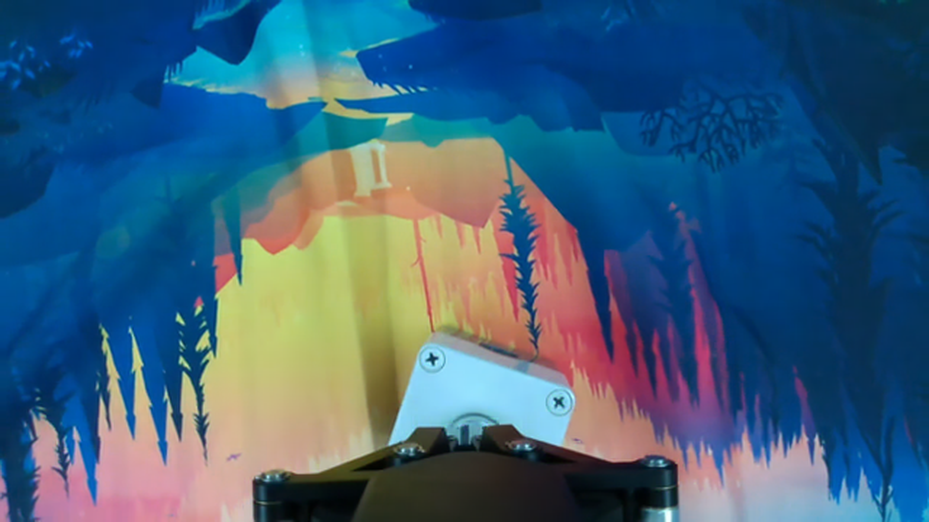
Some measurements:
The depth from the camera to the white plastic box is 29.3 cm.
